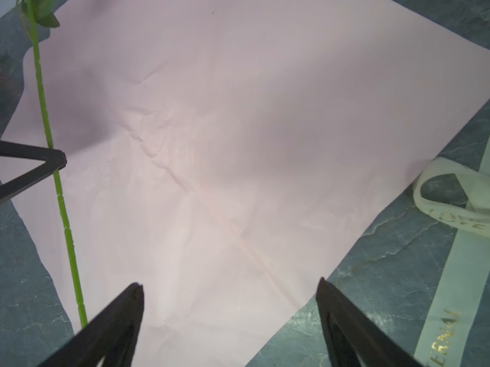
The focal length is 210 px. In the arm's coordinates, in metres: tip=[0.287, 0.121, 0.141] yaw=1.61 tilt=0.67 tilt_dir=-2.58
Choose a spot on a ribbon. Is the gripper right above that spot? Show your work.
Ribbon: at (461, 264)
Going straight down, the gripper lands at: (272, 241)
Offset right in the image ≈ 0.147 m
Offset up in the image ≈ -0.008 m
Image right, in the arm's axes = (cos(yaw), sin(yaw)) = (cos(1.61), sin(1.61)) = (-0.039, 0.999)
Image up, in the arm's axes = (-sin(yaw), cos(yaw)) = (-0.999, -0.039)
Move = offset right * image right + offset up * image up = 0.147 * (-0.039, 0.999) + (-0.008) * (-0.999, -0.039) = (0.002, 0.147) m
New position = tip + move = (0.287, 0.121) + (0.002, 0.147) = (0.289, 0.268) m
Distance to move = sqrt(0.002^2 + 0.147^2) = 0.147 m
Lined up (within 0.02 m)? 0.147 >= 0.02, so no
